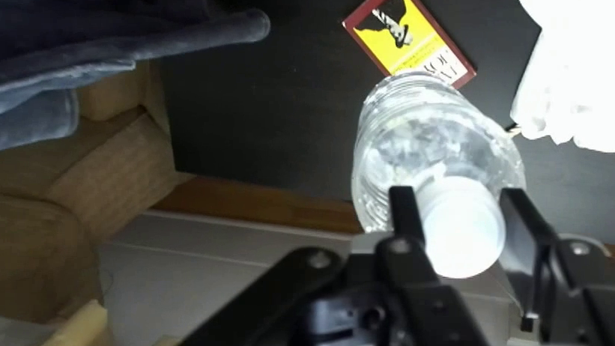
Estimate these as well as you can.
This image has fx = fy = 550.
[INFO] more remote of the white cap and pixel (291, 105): pixel (291, 105)
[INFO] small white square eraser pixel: not visible
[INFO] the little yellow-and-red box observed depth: 773 millimeters
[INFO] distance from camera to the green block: not found
